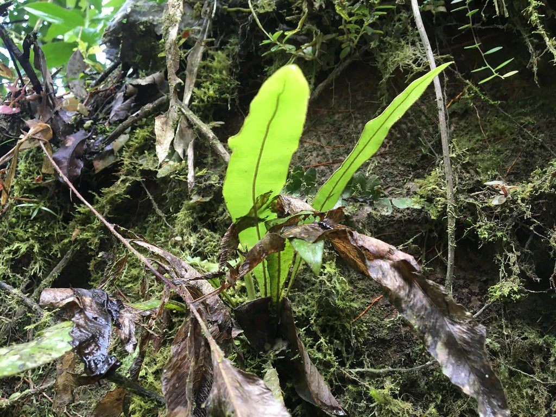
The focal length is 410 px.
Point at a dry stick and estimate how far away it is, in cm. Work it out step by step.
Position in the image: (140, 256)
Edges: (39, 141), (222, 356)
Size in the image = √((222 - 39)² + (356 - 141)²) = 282 px
True size ≈ 20.8 cm
Distance from the camera = focal length · true size / size in the image = 410 · 20.8 / 282 = 30.2 cm
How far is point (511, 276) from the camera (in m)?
0.379
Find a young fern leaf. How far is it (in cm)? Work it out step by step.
Position in the image: (265, 152)
Edges: (260, 290), (289, 65)
Size in the image = √((289 - 260)² + (290 - 65)²) = 227 px
True size ≈ 15.6 cm
Distance from the camera = focal length · true size / size in the image = 410 · 15.6 / 227 = 28.2 cm
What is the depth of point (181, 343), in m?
0.287
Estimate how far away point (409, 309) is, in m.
0.263
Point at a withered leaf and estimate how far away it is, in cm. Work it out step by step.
Position in the image: (198, 292)
Edges: (138, 239), (231, 341)
Size in the image = √((231 - 138)² + (341 - 239)²) = 138 px
True size ≈ 10.5 cm
Distance from the camera = focal length · true size / size in the image = 410 · 10.5 / 138 = 31.2 cm
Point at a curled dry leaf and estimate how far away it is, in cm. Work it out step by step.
Position in the image: (93, 324)
Edges: (62, 288), (118, 365)
Size in the image = √((118 - 62)² + (365 - 288)²) = 95 px
True size ≈ 6.6 cm
Distance from the camera = focal length · true size / size in the image = 410 · 6.6 / 95 = 28.5 cm
